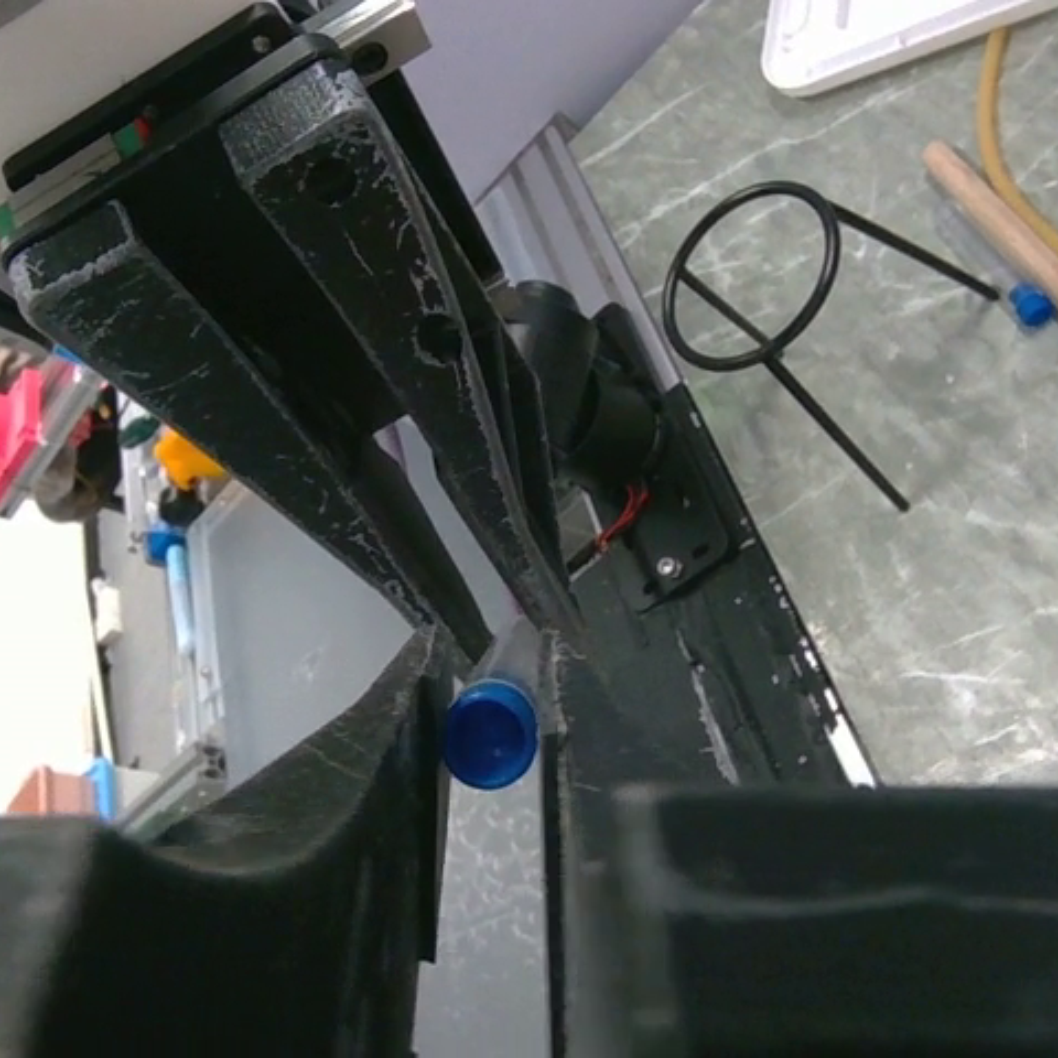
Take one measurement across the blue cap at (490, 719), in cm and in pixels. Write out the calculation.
Actual span ≈ 1.5 cm
Opposite edges: (490, 679), (490, 790)
Span in pixels = 790 - 679 = 111 px
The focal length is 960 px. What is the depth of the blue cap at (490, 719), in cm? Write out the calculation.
Distance from the camera = focal length · actual span / span in pixels = 960 · 1.5 / 111 = 13.0 cm
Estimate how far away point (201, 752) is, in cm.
80.7
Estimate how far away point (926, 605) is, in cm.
42.5
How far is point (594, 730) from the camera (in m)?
0.097
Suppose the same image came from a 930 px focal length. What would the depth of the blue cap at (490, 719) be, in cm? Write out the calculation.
Distance from the camera = focal length · actual span / span in pixels = 930 · 1.5 / 111 = 12.6 cm
